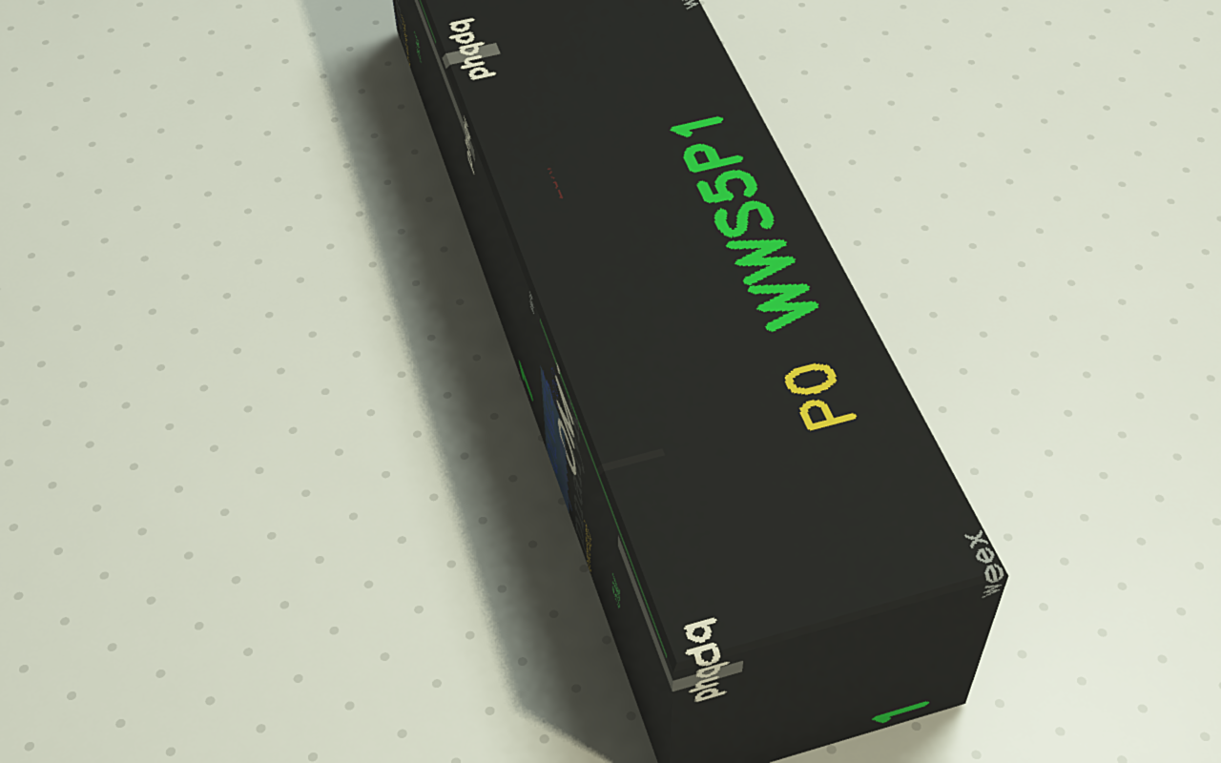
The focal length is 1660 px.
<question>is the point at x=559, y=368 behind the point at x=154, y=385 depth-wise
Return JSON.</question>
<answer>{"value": false}</answer>
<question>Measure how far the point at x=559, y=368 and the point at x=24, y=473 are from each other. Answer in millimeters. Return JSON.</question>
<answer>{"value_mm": 105}</answer>
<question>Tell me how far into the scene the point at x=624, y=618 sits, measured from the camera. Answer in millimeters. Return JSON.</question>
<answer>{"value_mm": 255}</answer>
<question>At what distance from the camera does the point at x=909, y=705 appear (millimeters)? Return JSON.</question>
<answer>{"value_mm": 257}</answer>
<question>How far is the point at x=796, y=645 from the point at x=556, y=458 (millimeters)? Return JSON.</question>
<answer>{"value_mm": 69}</answer>
